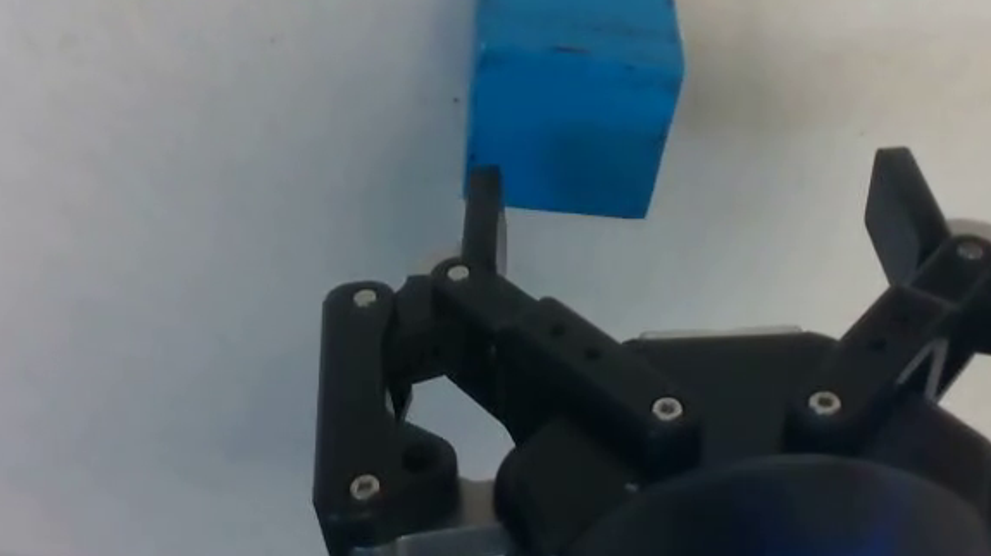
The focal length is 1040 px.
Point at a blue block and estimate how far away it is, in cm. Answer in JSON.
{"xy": [574, 80], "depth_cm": 24.9}
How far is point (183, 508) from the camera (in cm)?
47.4
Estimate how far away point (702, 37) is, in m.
0.30
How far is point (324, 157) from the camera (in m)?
0.33
